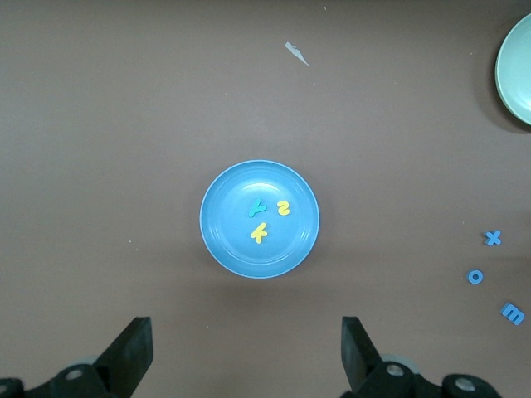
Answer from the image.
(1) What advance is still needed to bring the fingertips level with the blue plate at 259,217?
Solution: ~0.384m
